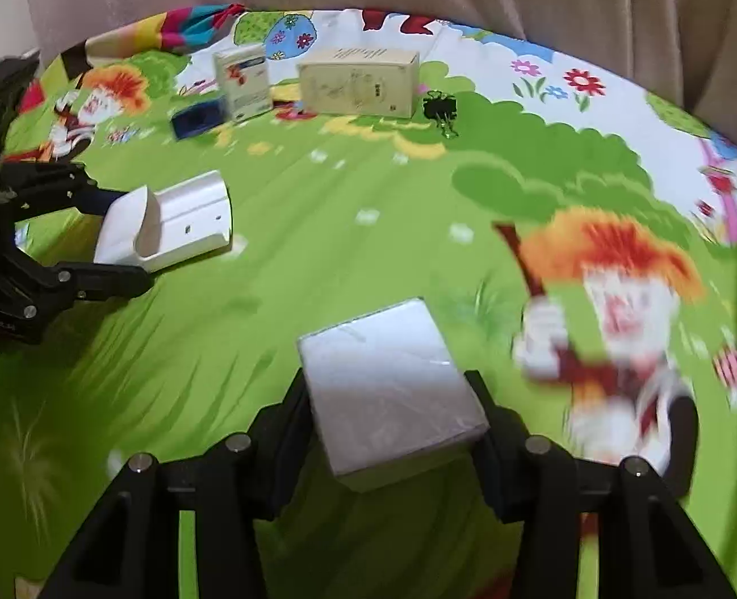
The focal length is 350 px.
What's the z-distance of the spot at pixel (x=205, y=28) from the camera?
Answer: 39.1 cm
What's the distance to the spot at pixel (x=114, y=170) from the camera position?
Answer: 25.0 cm
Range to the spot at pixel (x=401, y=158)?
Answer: 21.7 cm
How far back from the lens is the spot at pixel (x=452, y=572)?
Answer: 8.5 cm
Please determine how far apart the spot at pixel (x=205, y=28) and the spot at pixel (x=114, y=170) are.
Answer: 34.6 cm
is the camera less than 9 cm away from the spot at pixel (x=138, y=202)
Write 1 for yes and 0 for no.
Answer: 0
